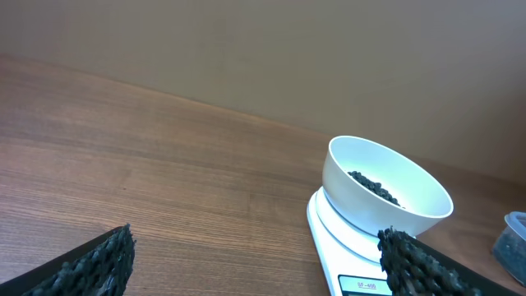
Is the scale near x=349, y=254 on the left or right of the gripper as seen in the photo? Answer: The scale near x=349, y=254 lies to the gripper's right.
How far ahead of the fingertips is the scale near x=349, y=254, measured along the gripper's pointing direction? Report lengths in inches. No need to be exact. Answer: The approach-axis offset between the TCP and the scale near x=349, y=254 is 6 inches.
Quick one: depth of the bowl near x=355, y=154? Report lengths in inches. No need to be exact. Answer: The estimated depth of the bowl near x=355, y=154 from the camera is 17 inches.
